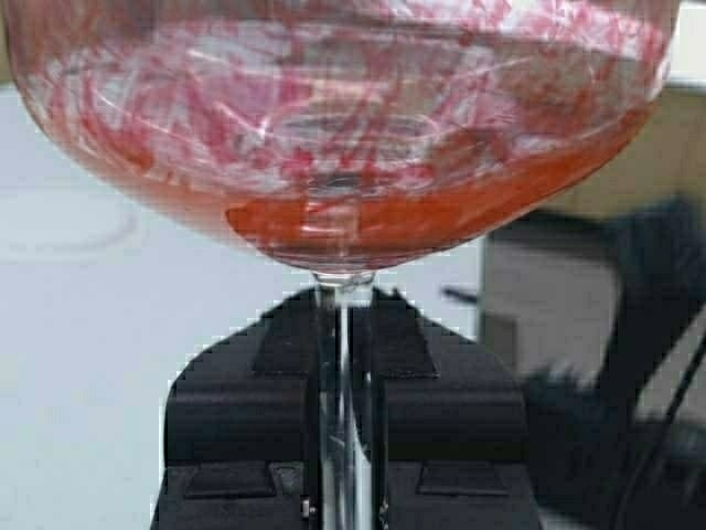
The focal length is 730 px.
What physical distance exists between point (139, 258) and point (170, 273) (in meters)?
0.050

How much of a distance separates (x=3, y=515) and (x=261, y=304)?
1.144 ft

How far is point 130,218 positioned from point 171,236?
0.074 meters

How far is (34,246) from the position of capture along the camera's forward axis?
2.702ft

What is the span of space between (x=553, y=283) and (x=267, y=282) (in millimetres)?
2296

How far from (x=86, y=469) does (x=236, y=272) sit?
34.6cm

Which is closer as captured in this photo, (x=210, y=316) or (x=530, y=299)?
(x=210, y=316)

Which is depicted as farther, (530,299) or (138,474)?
(530,299)

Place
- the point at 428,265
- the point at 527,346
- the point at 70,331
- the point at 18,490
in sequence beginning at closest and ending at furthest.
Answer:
the point at 18,490, the point at 70,331, the point at 428,265, the point at 527,346

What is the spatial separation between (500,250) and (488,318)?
666 mm

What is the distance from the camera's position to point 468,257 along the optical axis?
0.964 meters

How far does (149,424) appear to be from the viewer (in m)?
0.583

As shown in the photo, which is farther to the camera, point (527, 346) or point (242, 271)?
point (527, 346)

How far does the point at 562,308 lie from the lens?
2.746 metres

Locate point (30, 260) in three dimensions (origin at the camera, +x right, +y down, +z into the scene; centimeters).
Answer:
(-35.4, -3.1, 79.7)

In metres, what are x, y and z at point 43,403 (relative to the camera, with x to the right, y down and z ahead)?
(-0.251, 0.093, 0.588)

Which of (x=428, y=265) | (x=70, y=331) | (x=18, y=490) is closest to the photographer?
(x=18, y=490)

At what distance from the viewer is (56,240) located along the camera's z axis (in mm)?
848

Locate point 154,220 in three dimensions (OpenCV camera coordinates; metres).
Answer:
(-0.254, -0.087, 0.930)

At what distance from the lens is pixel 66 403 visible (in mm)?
592

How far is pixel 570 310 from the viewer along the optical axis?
2736 millimetres

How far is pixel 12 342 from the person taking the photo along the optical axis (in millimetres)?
656

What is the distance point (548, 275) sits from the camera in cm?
300.6
